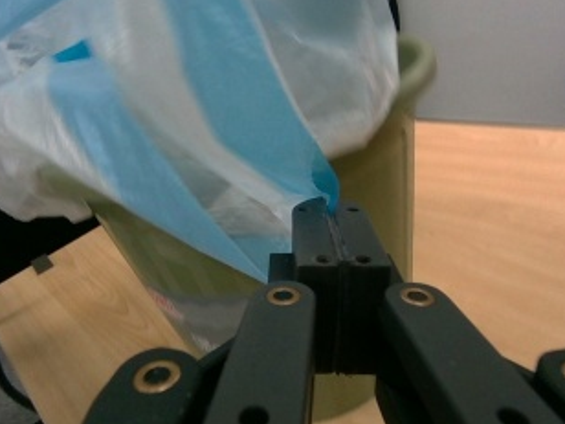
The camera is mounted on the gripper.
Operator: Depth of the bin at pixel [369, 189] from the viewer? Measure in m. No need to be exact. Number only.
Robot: 0.19
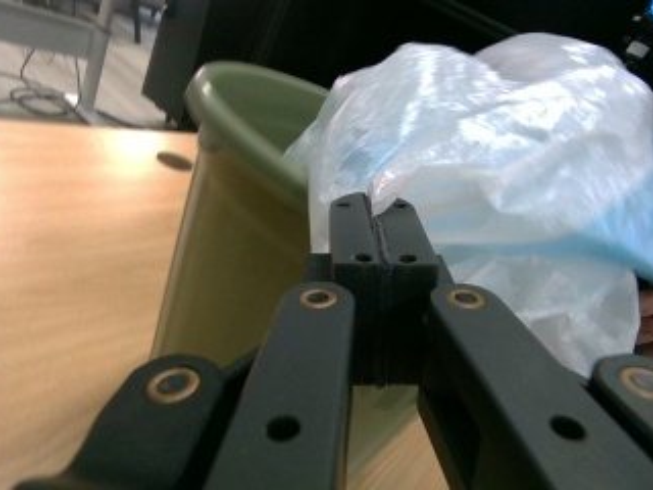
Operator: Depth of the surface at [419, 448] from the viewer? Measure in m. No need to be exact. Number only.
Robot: 0.34
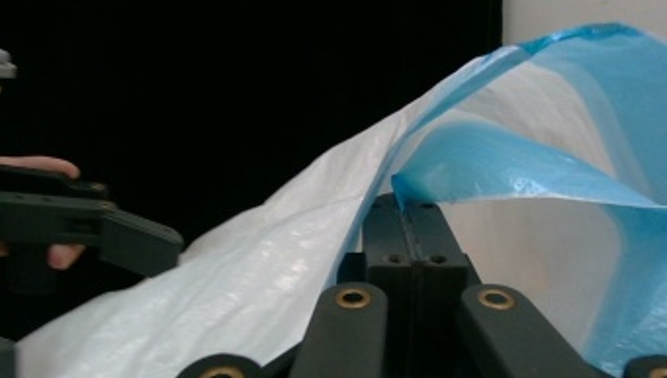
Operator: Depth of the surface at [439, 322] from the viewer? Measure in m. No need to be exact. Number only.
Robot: 0.08
